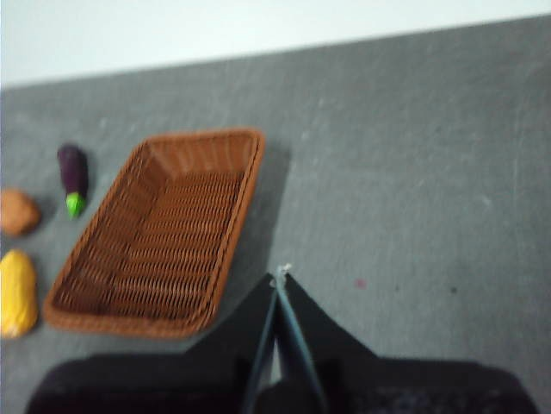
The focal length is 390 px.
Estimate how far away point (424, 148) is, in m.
0.50
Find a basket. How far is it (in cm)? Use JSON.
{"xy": [144, 273], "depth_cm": 47.0}
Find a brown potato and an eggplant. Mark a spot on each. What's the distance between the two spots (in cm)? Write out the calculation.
Brown potato: pixel (20, 217), depth ~ 54.6 cm
Eggplant: pixel (73, 164), depth ~ 60.9 cm
Offset across the image ~ 9.2 cm
Depth offset = 60.9 - 54.6 = 6.3 cm
Total distance = sqrt(offset across the image**2 + depth offset**2) = sqrt(9.2**2 + 6.3**2) = 11.2 cm
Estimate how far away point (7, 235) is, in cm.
57.6
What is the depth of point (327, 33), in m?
0.72
